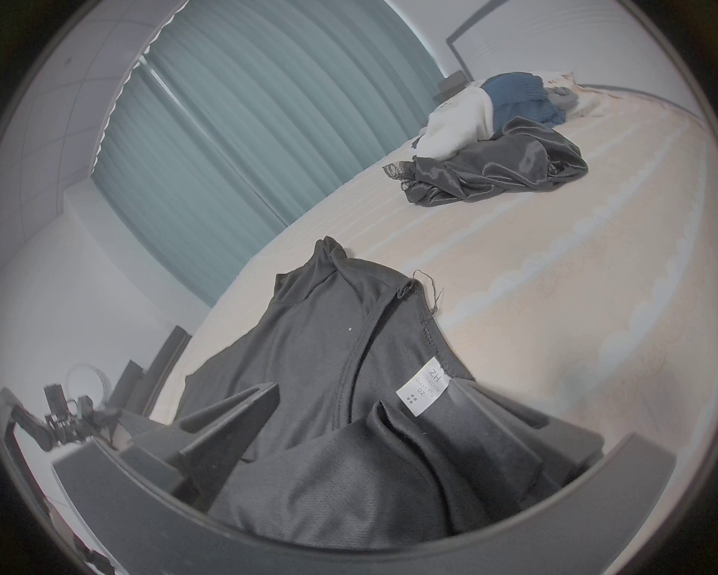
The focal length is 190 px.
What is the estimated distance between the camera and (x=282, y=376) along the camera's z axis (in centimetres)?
17.9

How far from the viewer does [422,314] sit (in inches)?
5.49

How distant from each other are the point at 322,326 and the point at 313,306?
49 millimetres

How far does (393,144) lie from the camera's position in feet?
4.037

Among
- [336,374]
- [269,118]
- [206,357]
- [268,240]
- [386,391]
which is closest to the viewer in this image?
[386,391]

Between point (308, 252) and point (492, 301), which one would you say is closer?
point (492, 301)

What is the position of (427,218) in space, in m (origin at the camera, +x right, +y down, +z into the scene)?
(0.088, -0.088, 0.233)

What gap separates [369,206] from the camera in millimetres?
422

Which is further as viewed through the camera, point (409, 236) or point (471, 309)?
point (409, 236)

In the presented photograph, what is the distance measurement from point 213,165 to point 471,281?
202.1cm

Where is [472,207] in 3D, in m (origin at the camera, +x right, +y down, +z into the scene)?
(0.129, -0.091, 0.193)

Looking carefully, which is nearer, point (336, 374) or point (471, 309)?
point (471, 309)

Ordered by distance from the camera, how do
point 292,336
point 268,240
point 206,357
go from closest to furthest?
1. point 292,336
2. point 206,357
3. point 268,240

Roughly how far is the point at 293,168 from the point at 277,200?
29.8 centimetres

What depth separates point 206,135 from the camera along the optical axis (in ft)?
3.516

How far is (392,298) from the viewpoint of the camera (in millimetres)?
158

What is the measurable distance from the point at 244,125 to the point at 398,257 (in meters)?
1.755

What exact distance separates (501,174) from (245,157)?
5.808 ft

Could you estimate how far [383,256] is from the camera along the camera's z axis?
0.762 feet

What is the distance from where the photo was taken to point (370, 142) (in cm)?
122.6

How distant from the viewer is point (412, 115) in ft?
3.618

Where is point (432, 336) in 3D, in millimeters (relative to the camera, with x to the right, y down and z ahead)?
(49, 32, 122)

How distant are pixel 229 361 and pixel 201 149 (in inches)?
75.30
